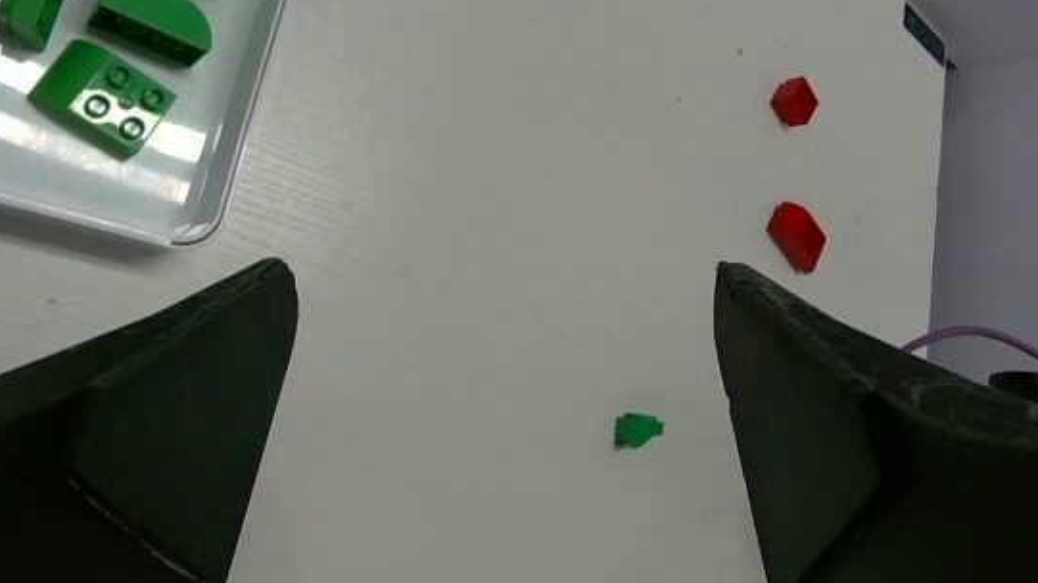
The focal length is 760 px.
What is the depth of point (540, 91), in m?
0.51
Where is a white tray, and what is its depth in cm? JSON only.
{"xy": [2, 156], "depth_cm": 31.3}
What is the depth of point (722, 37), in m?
0.64
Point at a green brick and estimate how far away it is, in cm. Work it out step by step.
Pixel: (93, 91)
Edge pixels: (78, 134), (125, 61)
Span in the image = sqrt((125 - 78)^2 + (134 - 61)^2) = 87 px
True span ≈ 3.8 cm
Depth = focal length * true span / span in the image = 760 * 3.8 / 87 = 33.2 cm
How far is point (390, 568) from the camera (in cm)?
40.8
